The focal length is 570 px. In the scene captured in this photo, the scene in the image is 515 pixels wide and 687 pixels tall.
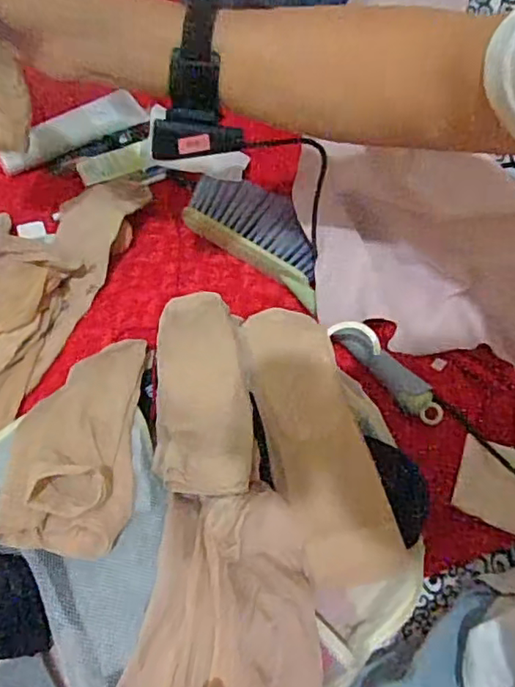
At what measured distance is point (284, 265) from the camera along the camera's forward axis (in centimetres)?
64.4

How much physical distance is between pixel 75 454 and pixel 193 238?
0.35m

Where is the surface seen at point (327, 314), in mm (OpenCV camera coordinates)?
(70, -31, 615)

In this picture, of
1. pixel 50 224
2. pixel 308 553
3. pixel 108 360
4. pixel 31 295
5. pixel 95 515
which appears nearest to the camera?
pixel 95 515

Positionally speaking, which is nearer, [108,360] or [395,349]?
[108,360]

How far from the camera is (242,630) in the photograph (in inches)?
15.35

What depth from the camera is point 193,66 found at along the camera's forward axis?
1.322 feet

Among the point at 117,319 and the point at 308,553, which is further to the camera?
the point at 117,319

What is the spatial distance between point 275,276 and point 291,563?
1.056 feet

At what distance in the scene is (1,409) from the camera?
1.750 feet

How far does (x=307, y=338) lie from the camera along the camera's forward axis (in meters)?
0.52

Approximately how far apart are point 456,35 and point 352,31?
2.63 inches

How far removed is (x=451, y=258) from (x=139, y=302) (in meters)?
0.33

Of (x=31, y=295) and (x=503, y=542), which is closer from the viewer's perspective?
(x=503, y=542)

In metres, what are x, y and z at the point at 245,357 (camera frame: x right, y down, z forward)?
(-0.014, 0.013, 0.521)

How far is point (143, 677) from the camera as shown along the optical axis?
36.6cm

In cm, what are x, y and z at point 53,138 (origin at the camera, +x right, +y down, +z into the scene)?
(-28.1, -28.0, 75.4)

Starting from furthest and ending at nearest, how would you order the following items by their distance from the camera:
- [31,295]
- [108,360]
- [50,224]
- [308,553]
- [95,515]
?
[50,224], [31,295], [108,360], [308,553], [95,515]

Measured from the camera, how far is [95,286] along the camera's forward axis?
637 mm

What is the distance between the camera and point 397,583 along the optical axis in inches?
18.36

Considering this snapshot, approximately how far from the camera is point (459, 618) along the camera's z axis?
0.47 m

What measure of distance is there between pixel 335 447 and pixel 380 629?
14.3 centimetres

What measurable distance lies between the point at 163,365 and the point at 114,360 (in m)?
0.05
